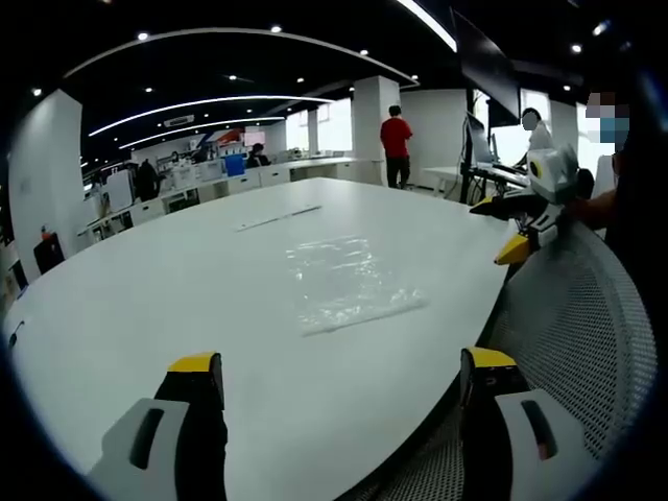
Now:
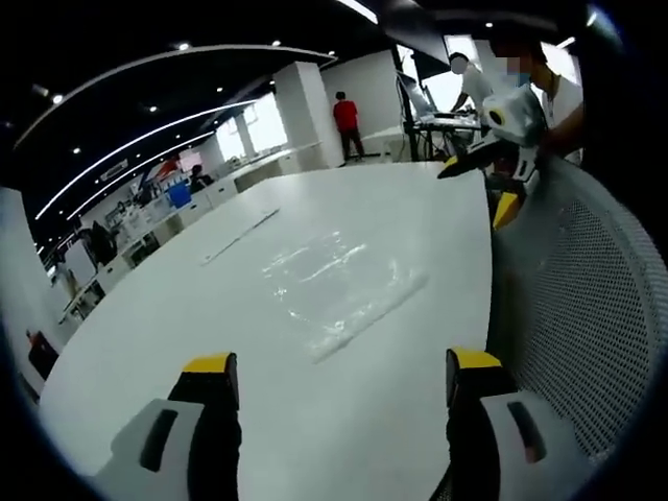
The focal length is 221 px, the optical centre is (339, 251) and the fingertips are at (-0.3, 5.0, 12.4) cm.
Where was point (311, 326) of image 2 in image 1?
[313, 307]
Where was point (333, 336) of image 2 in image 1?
[328, 321]
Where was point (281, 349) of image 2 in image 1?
[279, 318]
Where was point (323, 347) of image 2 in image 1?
[316, 326]
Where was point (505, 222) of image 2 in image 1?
[511, 262]
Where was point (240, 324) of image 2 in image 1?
[252, 289]
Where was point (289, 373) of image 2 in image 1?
[278, 339]
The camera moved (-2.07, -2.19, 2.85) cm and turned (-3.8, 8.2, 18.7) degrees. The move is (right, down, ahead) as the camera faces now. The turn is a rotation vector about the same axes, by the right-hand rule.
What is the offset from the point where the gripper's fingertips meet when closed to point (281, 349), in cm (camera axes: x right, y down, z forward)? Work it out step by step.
In image 1: (279, 318)
Lens distortion: too large to triangulate
Estimated depth ≈ 24.1 cm
Right of the camera ≈ -7.0 cm
Down from the camera ≈ 11.8 cm
From the fingertips = (right, down, depth) − fingertips = (-7.0, 11.8, 24.1) − (-0.3, 5.0, 12.4) = (-6.7, 6.8, 11.7) cm
Between the fingers? no
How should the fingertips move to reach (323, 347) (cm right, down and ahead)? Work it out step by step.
In image 1: (316, 326)
Lens distortion: too large to triangulate
Estimated depth ≈ 23.3 cm
Right of the camera ≈ -1.8 cm
Down from the camera ≈ 10.9 cm
From the fingertips = (right, down, depth) − fingertips = (-1.8, 10.9, 23.3) − (-0.3, 5.0, 12.4) = (-1.5, 5.9, 10.9) cm
Between the fingers? no
